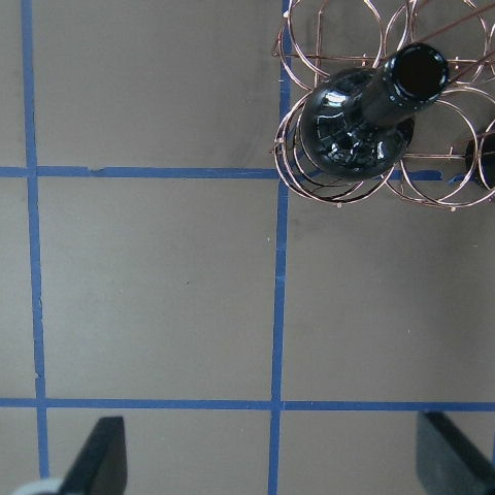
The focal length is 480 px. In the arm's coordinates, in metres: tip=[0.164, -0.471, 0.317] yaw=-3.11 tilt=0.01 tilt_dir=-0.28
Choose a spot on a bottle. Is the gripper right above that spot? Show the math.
Bottle: pixel (357, 116)
Spot straight below the gripper: (247, 276)
Gap right in the image ≈ 0.060 m
Gap up in the image ≈ 0.122 m
Image right, in the arm's axes = (cos(yaw), sin(yaw)) = (cos(-3.11), sin(-3.11)) = (-1.000, -0.032)
Image up, in the arm's axes = (-sin(yaw), cos(yaw)) = (0.032, -1.000)
Move = gap right * image right + gap up * image up = 0.060 * (-1.000, -0.032) + 0.122 * (0.032, -1.000) = (-0.056, -0.124) m
New position = tip + move = (0.164, -0.471) + (-0.056, -0.124) = (0.108, -0.595) m
Distance to move = sqrt((-0.056)^2 + (-0.124)^2) = 0.136 m
Lined up (within 0.02 m)? 0.136 >= 0.02, so no
